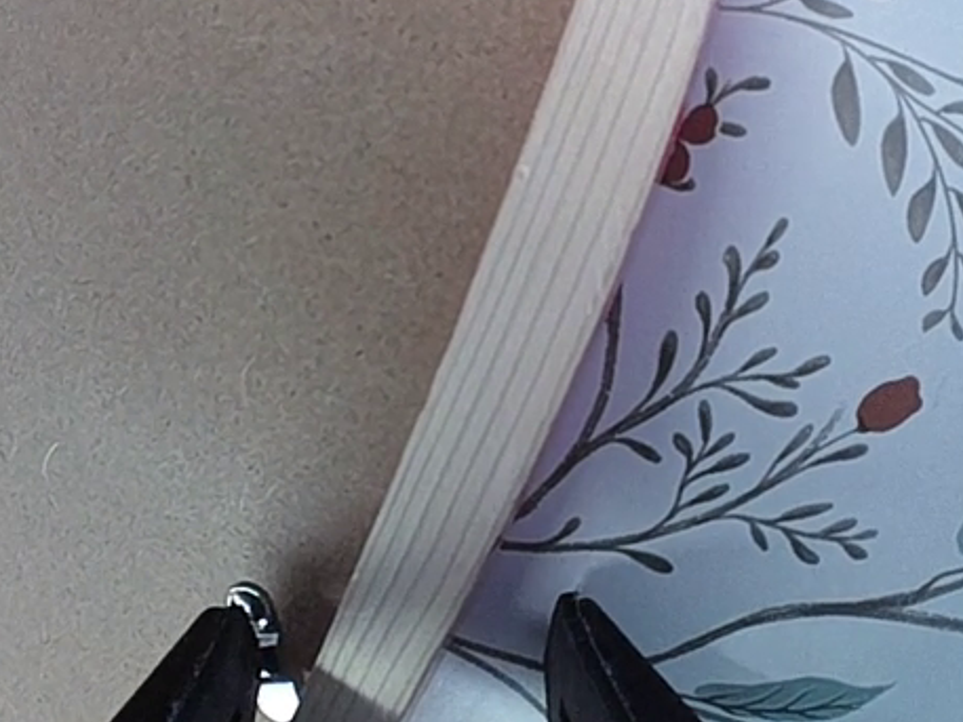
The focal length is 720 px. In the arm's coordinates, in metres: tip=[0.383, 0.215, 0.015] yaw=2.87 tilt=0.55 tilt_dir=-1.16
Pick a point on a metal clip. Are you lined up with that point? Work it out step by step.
Metal clip: at (281, 695)
Where the gripper would land: (399, 639)
Gap right in the image ≈ -0.023 m
Gap up in the image ≈ -0.019 m
Image right, in the arm's axes = (cos(yaw), sin(yaw)) = (cos(2.87), sin(2.87)) = (-0.963, 0.268)
Image up, in the arm's axes = (-sin(yaw), cos(yaw)) = (-0.268, -0.963)
Move = gap right × image right + gap up × image up = -0.023 × (-0.963, 0.268) + (-0.019) × (-0.268, -0.963) = (0.027, 0.012) m
Target = tip + move = (0.383, 0.215) + (0.027, 0.012) = (0.410, 0.227) m
Length of the move = √(0.027² + 0.012²) = 0.030 m
Lined up (within 0.02 m)? 0.030 ≥ 0.02, so no
